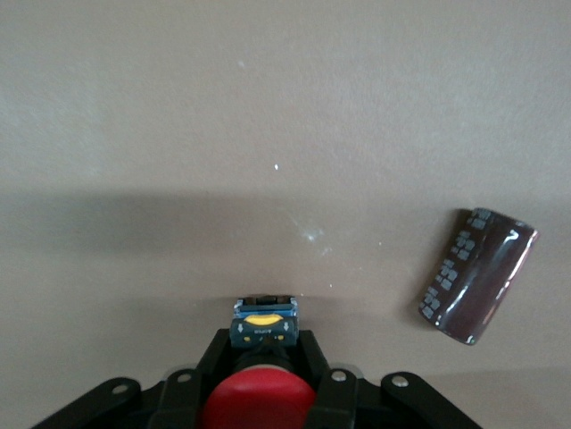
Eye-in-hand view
Question: Facing the lens head-on, would the dark capacitor be off to your left or right?
1. right 2. left
Answer: 2

Question: If the camera image were flipped horizontally, on which side of the red button @ (259, 402) would the dark capacitor appear, right or left?
1. right 2. left
Answer: 2

Question: If the arm drove the camera straight at either of the red button @ (259, 402) or the dark capacitor at the same speed, which would leave more time to stop before impact?
1. the dark capacitor 2. the red button
Answer: 1

